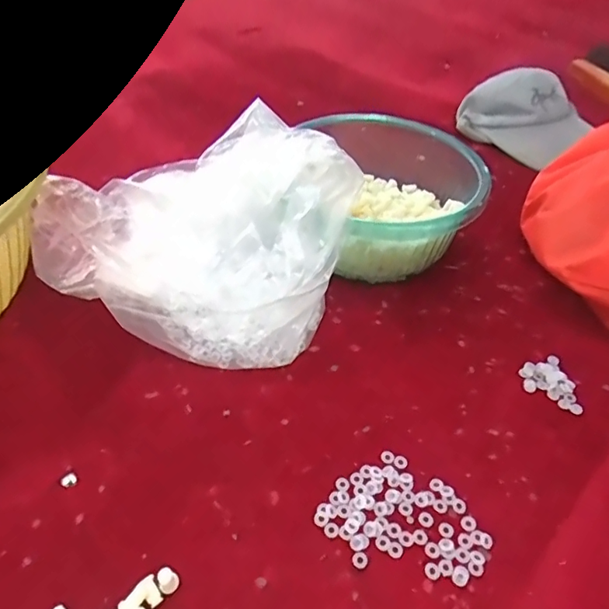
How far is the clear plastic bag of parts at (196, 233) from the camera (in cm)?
43.7
